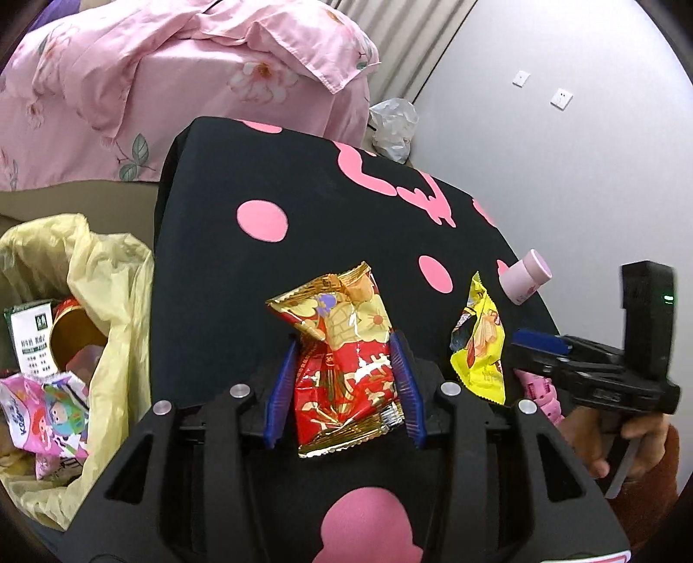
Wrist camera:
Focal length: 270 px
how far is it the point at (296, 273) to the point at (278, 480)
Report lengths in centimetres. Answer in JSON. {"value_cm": 12.2}
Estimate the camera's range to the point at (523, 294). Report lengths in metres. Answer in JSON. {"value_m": 0.299}
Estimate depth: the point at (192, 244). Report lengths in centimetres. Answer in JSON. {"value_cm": 14.6}
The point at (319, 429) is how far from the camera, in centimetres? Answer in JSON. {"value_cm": 8.9}
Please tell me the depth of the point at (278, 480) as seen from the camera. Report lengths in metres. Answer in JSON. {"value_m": 0.092}
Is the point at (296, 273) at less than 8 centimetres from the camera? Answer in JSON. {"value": false}
